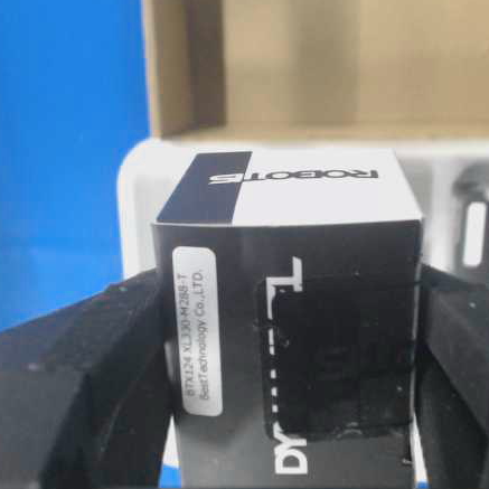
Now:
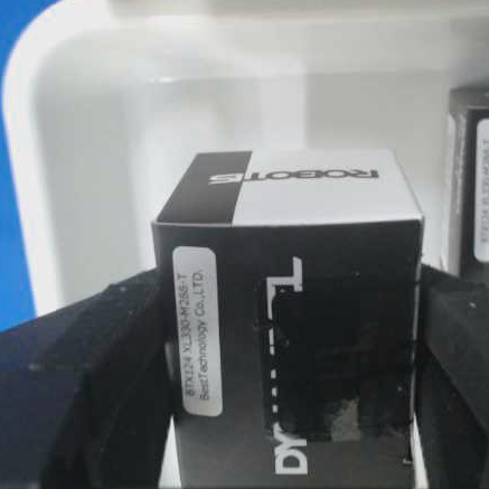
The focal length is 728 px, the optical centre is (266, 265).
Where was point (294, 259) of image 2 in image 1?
moved
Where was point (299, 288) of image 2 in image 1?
moved
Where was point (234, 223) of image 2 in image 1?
moved
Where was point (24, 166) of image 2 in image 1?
[127, 222]
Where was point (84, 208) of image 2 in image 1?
[151, 243]
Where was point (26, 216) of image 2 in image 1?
[125, 245]
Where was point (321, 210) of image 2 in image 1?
moved
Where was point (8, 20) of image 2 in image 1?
[116, 150]
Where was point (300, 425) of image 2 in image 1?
moved
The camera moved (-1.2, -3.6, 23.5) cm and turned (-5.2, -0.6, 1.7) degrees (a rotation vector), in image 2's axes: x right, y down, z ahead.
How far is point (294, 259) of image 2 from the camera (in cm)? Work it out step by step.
Match in image 1: it moved, so can't triangulate
Depth ≈ 12.2 cm
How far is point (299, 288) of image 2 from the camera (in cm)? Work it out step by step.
Match in image 1: it moved, so can't triangulate
Depth ≈ 12.4 cm
